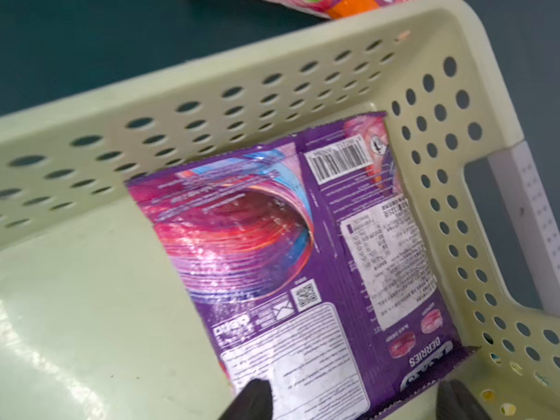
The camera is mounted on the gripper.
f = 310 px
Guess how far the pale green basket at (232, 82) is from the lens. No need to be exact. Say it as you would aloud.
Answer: eleven centimetres
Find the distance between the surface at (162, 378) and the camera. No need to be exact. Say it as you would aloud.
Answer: seventeen centimetres
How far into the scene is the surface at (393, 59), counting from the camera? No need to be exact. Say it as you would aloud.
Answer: fourteen centimetres
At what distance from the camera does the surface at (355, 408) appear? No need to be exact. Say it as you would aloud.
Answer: sixteen centimetres
